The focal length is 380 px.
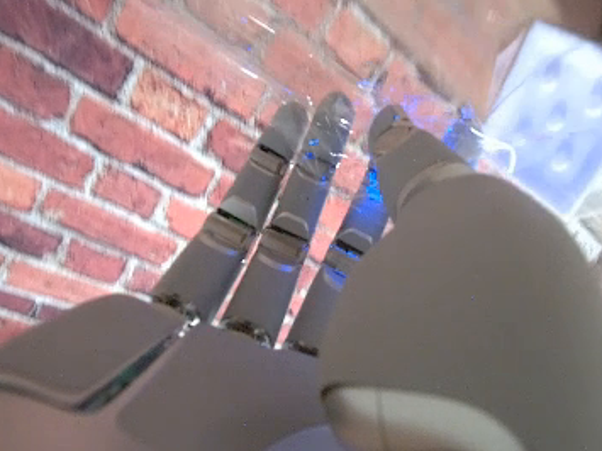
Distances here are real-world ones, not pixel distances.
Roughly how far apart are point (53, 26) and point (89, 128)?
108 mm

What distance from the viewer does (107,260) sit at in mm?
635

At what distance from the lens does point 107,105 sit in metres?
0.526

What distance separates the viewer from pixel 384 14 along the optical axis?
0.490 metres

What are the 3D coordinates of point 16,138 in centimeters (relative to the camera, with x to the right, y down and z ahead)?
(-35.9, -10.0, 53.0)

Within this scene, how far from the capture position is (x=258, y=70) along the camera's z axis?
0.533m

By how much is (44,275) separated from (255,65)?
44.9cm

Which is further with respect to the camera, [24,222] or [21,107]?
[24,222]

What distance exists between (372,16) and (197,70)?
240 millimetres

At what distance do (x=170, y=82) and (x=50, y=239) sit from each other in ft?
0.959

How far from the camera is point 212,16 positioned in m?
0.496

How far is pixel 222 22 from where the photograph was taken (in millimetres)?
500

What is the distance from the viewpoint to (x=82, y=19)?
18.87 inches

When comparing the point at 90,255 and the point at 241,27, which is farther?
the point at 90,255

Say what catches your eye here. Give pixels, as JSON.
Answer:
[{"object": "box", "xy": [580, 126]}]

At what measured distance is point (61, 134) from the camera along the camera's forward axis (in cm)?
53.5

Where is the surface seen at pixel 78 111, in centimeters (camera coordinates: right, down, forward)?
(-27.9, -13.2, 52.4)
